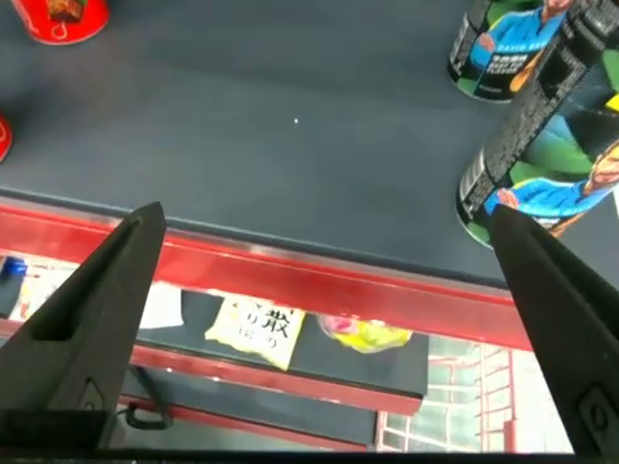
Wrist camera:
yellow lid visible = NO.
the spot at pixel column 12, row 41 depth from viewpoint (centimeters) = 34.4
black-green can visible = YES.
